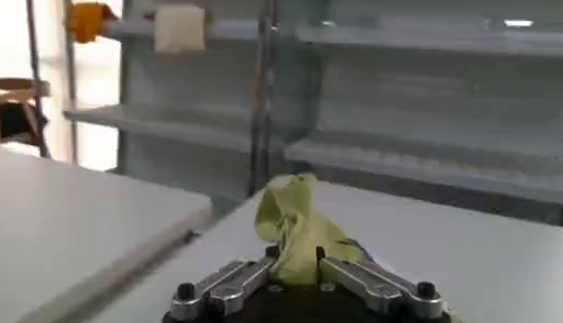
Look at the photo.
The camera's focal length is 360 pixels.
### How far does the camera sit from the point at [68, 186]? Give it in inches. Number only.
20.7

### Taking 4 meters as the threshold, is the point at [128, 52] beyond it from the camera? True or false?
false

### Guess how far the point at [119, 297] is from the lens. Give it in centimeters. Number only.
30.6

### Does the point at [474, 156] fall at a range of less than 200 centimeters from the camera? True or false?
true

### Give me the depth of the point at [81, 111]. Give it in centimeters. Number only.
142.3

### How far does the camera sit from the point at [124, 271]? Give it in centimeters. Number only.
35.5

